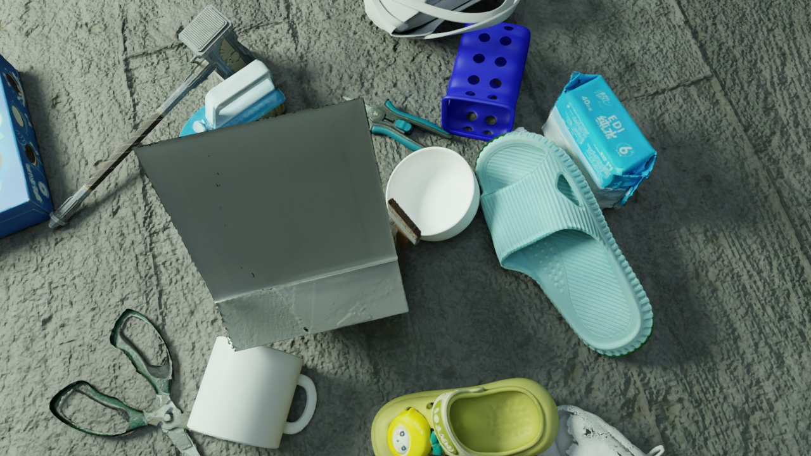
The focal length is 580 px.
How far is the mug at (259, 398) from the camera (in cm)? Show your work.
Edges: (201, 380), (314, 412)
True span ~ 12.0 cm
Span in the image = sqrt((314 - 201)**2 + (412 - 380)**2) = 117 px
Depth = focal length * true span / span in the image = 580 * 12.0 / 117 = 59.5 cm
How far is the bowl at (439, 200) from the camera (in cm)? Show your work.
Edges: (434, 146), (434, 241)
True span ~ 10.8 cm
Span in the image = 241 - 146 = 95 px
Depth = focal length * true span / span in the image = 580 * 10.8 / 95 = 65.9 cm
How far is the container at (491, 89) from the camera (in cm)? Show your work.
Edges: (501, 22), (478, 139)
True span ~ 14.2 cm
Span in the image = sqrt((501 - 478)**2 + (139 - 22)**2) = 119 px
Depth = focal length * true span / span in the image = 580 * 14.2 / 119 = 69.2 cm
